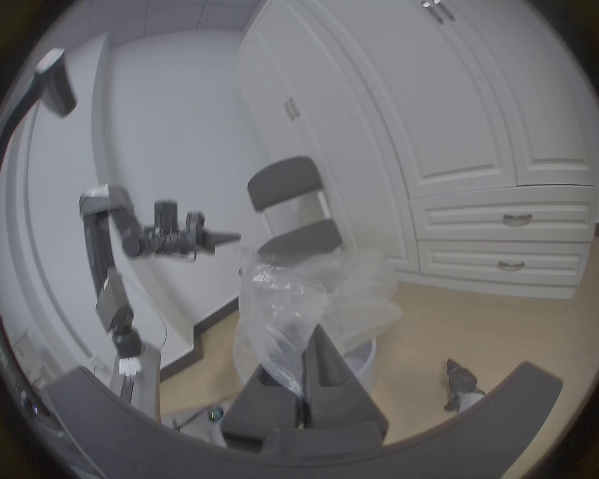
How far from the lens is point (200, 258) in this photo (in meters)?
0.991

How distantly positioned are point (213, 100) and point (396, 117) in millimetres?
1242

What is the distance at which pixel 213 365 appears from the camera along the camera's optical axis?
68.1 centimetres

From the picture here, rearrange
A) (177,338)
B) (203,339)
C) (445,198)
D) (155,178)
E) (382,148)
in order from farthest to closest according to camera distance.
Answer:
(203,339)
(155,178)
(177,338)
(382,148)
(445,198)

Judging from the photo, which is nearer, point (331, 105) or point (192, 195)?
point (331, 105)

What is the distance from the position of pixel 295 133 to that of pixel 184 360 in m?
1.456

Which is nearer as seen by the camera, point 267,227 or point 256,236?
point 267,227

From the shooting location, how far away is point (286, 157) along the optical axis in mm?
944

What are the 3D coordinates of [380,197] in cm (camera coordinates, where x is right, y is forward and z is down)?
(34.8, 64.6, -18.3)

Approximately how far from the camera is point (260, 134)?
3.318 ft

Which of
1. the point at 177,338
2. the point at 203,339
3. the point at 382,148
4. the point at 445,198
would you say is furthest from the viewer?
the point at 203,339

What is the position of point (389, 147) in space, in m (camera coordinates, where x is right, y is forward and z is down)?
(0.335, 0.505, -0.347)

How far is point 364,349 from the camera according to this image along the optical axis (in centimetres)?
42.0

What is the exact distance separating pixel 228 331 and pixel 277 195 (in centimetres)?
91.1

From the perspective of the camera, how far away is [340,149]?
2.174 feet

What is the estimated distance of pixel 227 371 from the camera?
0.625 meters

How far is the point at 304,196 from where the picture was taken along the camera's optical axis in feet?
3.326

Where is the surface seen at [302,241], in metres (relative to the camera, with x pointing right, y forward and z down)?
(0.012, 0.613, 0.005)

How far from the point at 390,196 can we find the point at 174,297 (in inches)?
54.51

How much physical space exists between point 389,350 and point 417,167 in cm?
66.7

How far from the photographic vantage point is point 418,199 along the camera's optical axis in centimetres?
51.7

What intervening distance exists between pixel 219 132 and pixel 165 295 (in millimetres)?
1172

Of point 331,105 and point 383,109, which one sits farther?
point 331,105
